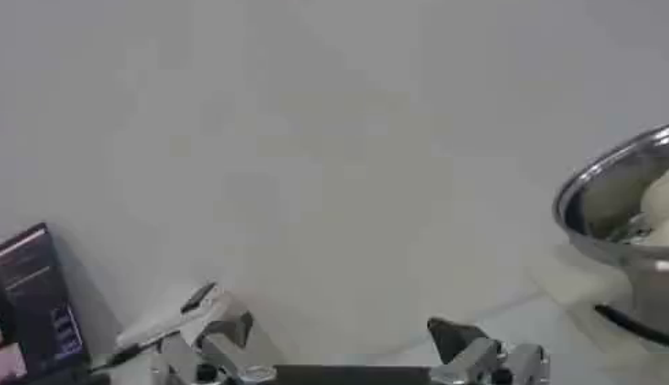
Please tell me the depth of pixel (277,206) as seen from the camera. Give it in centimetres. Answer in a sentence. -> Measured from the camera, pixel (277,206) is 70.5cm away.
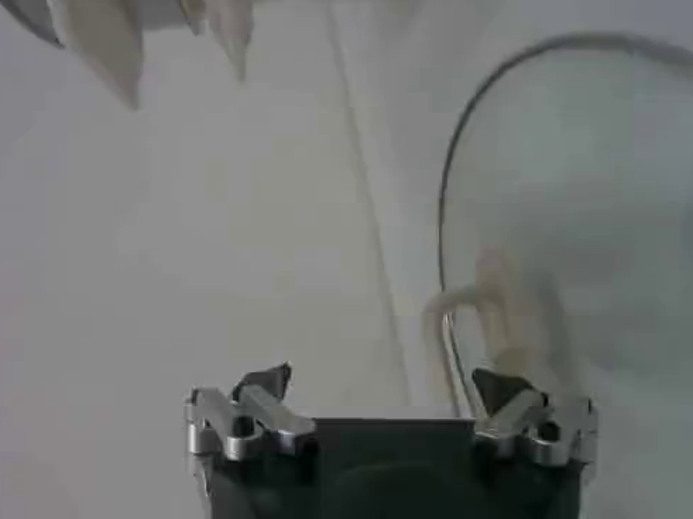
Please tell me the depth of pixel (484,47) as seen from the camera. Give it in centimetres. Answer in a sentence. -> Measured from the camera, pixel (484,47) is 25.6cm away.
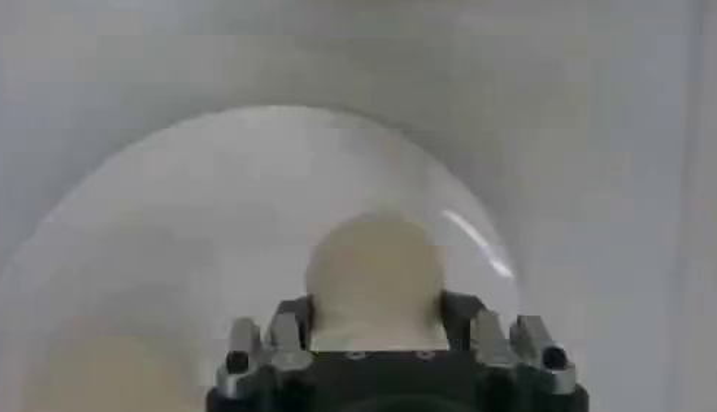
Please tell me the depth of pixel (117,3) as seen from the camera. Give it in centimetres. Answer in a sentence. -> Measured from the camera, pixel (117,3) is 27.1cm away.
